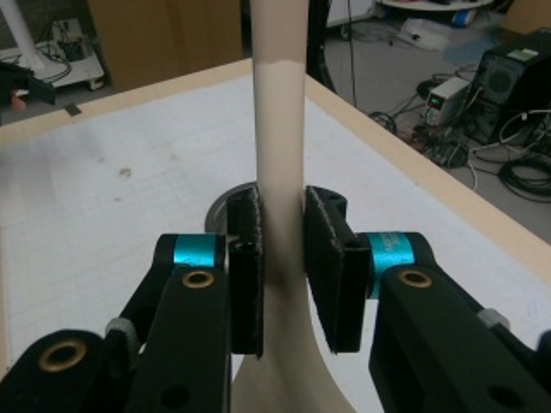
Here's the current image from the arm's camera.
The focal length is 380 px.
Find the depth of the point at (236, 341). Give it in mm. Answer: I'd say 79 millimeters.
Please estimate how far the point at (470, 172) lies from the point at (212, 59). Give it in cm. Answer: Straight line: 144.2 centimeters.
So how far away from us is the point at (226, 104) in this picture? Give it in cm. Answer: 65.3 centimeters or so.
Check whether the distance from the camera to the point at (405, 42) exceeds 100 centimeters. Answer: yes
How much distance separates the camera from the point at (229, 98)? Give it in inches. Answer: I'd say 26.2 inches.
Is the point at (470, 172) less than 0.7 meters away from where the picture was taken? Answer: no
